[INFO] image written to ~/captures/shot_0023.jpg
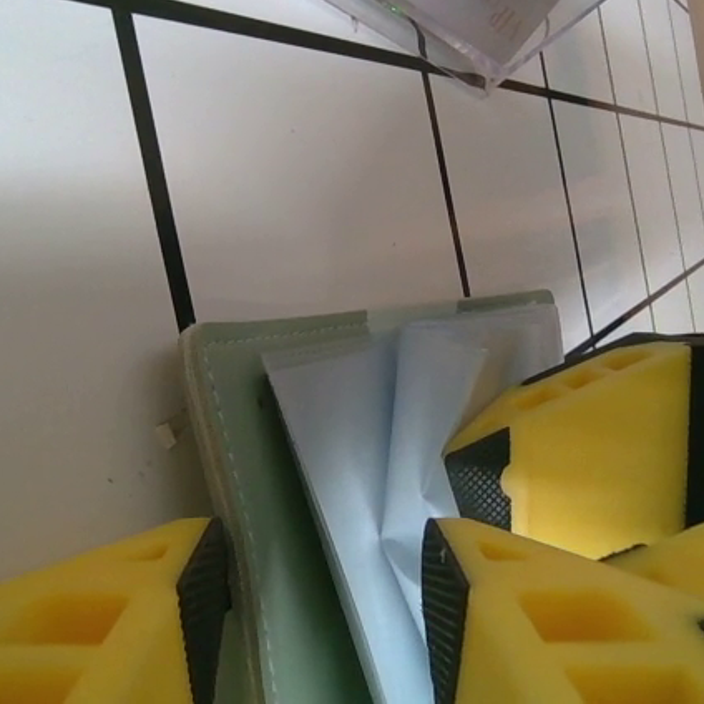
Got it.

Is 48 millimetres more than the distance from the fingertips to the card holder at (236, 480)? yep
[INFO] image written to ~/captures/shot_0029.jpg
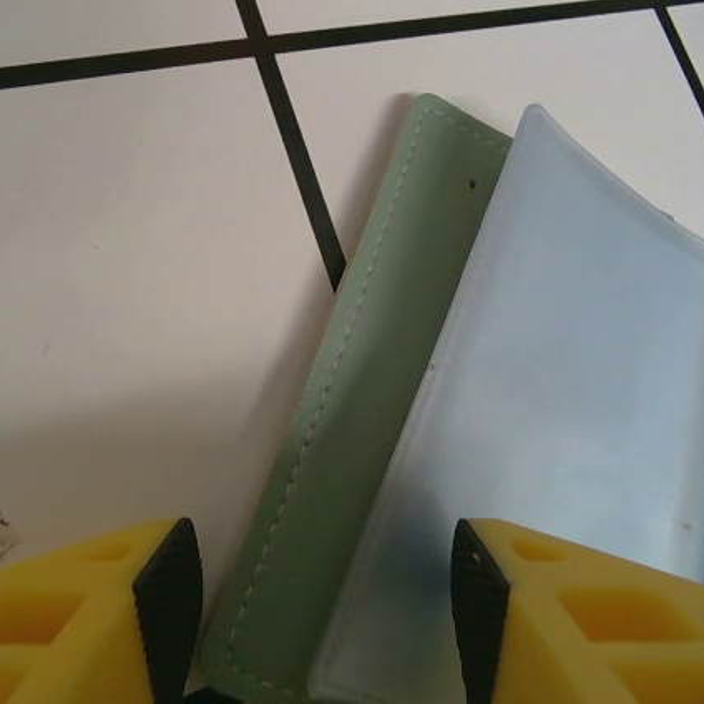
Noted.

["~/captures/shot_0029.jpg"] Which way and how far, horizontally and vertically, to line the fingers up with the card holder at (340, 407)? right 3 millimetres; up 11 millimetres
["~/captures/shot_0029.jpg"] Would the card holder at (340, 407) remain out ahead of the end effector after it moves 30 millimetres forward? nope
